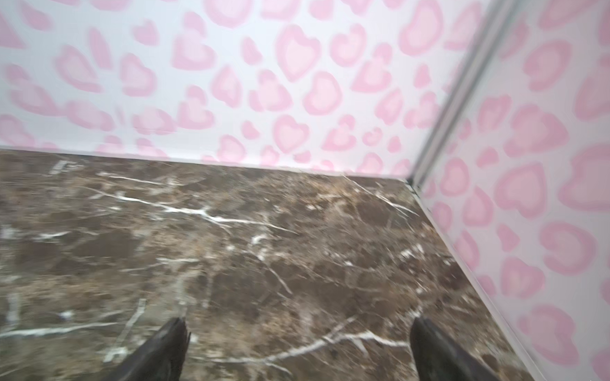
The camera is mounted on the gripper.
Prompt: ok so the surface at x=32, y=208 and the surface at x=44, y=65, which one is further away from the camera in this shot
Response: The surface at x=44, y=65

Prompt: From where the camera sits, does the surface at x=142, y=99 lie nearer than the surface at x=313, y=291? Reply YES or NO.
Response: NO

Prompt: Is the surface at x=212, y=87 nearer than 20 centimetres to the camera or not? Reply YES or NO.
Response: NO

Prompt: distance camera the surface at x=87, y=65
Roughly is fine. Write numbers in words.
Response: Thirty-six centimetres

